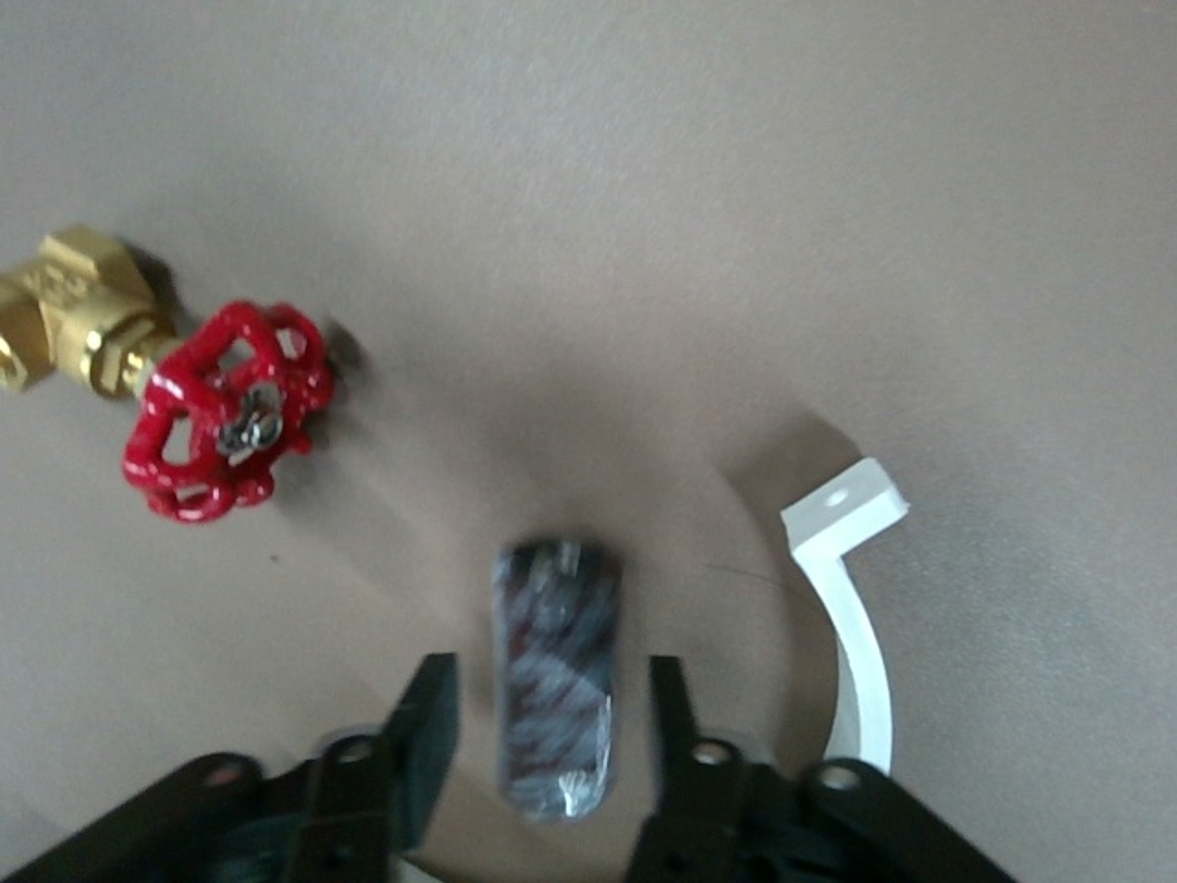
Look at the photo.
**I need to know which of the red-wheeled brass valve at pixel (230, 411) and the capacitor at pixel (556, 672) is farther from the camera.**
capacitor

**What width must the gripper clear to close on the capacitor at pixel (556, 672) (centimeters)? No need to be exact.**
3

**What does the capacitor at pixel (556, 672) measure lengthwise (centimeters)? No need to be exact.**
7

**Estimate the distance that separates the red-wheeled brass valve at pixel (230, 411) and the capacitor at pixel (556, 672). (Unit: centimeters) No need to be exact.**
9

